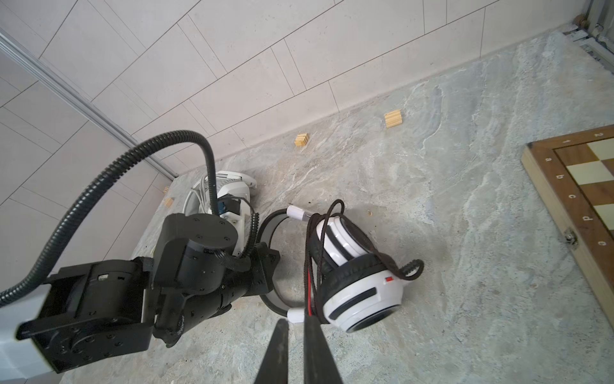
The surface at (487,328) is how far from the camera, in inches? Estimated at 9.0 in.
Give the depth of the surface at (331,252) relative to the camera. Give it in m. 0.256 m, roughly.
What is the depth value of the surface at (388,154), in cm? It's roughly 41.7 cm from the lens.
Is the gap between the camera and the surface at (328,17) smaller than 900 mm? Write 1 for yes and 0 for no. 1
